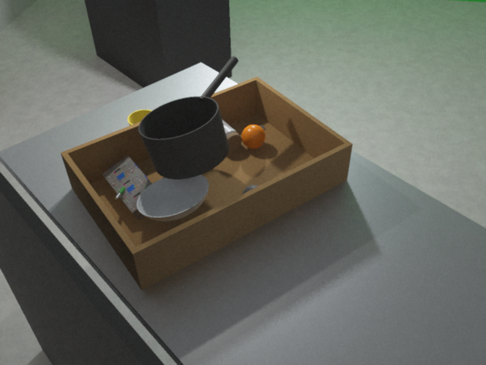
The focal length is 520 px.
Question: Work out whether the bowl at (172, 198) or point (118, 123) is the more distant one.
Answer: point (118, 123)

Question: Point (444, 23) and the pot at (190, 146): which one is nearer to the camera?
Answer: the pot at (190, 146)

Question: Which is the far one, point (92, 268) or the box at (128, 180)?
Answer: point (92, 268)

Question: What's the depth of point (143, 153) in this frame?
Answer: 1.43 m

Question: In three-dimensional space, how far apart are point (268, 77) and the box at (128, 180)?
Answer: 2.37 m

Question: i need the depth for point (120, 188)
Answer: 1.31 m

